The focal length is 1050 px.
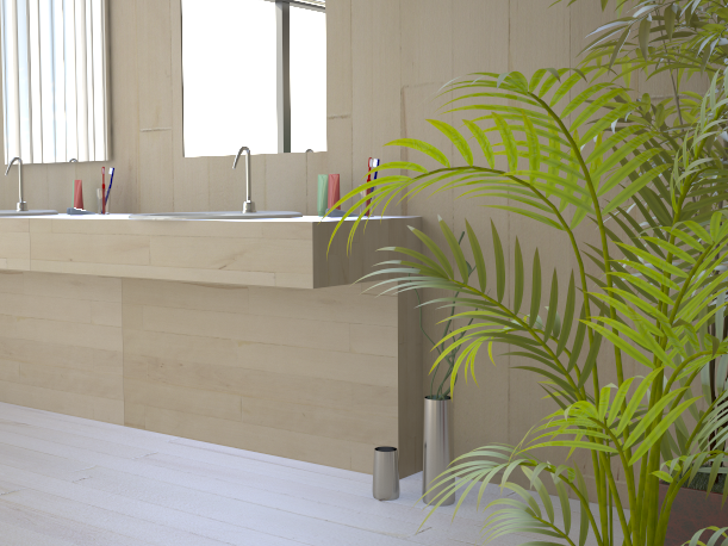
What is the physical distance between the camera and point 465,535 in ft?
8.66

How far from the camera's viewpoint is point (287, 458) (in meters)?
3.38

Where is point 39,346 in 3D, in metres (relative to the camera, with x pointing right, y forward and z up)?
(-1.28, 4.10, -0.29)

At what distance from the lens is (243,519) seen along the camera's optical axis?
2.76 metres

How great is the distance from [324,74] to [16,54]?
5.23 ft

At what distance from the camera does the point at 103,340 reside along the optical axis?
3877 millimetres

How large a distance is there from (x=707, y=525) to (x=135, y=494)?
1588 mm

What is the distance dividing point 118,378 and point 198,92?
108 centimetres

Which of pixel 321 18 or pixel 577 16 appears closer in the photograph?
pixel 577 16

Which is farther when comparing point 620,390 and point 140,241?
point 140,241

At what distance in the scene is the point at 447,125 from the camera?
1431 millimetres

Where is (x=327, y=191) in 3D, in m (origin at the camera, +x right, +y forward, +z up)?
(-0.12, 3.29, 0.26)

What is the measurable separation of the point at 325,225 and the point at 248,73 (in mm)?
979

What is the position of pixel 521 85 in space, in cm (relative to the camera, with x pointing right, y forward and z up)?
(20, 134, 24)

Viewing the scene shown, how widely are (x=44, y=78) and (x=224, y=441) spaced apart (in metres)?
1.69

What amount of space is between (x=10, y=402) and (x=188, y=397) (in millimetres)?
1041

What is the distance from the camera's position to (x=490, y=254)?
120 inches

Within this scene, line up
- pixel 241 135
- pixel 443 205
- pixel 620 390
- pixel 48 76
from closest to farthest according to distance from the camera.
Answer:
pixel 620 390, pixel 443 205, pixel 241 135, pixel 48 76

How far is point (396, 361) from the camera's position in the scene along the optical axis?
3.11 meters

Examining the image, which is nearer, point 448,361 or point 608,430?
point 608,430

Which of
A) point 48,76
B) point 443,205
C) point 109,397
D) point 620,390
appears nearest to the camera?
point 620,390

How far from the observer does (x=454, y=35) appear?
308 cm

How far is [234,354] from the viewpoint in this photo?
3492 mm
